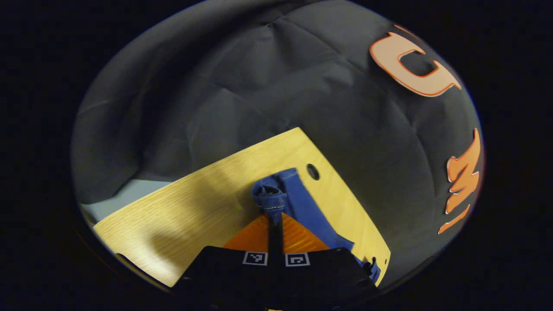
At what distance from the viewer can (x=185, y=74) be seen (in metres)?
0.29

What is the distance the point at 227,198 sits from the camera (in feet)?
0.56

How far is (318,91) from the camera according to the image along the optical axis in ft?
1.24

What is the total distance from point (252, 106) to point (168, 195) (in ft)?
1.49

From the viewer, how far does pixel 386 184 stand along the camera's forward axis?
14.34 inches

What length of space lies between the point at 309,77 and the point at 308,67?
0.125ft

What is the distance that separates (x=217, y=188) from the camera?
0.17 metres

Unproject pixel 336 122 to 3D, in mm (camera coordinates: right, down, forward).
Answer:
(195, -130, 403)

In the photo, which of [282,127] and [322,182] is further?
[282,127]

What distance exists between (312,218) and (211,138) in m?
0.54

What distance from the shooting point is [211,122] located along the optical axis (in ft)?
1.68

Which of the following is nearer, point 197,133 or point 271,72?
point 271,72

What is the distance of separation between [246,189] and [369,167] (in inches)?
16.00

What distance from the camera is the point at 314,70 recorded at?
0.34 metres

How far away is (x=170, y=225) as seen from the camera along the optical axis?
0.10 metres

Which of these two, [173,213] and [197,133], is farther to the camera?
[197,133]

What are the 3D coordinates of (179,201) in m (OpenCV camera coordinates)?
(-0.113, 0.057, 0.126)
